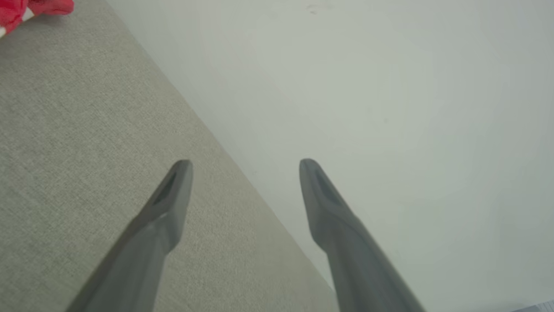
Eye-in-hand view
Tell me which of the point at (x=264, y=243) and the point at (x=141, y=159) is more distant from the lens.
point at (x=264, y=243)
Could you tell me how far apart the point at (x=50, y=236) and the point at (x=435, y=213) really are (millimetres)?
882
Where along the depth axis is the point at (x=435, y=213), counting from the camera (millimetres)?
803
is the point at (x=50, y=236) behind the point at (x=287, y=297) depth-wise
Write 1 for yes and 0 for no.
0
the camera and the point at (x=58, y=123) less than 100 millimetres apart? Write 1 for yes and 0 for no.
0
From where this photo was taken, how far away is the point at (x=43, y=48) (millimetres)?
218
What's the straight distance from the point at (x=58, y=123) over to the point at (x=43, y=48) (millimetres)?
81
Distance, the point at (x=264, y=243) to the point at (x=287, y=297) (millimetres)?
86
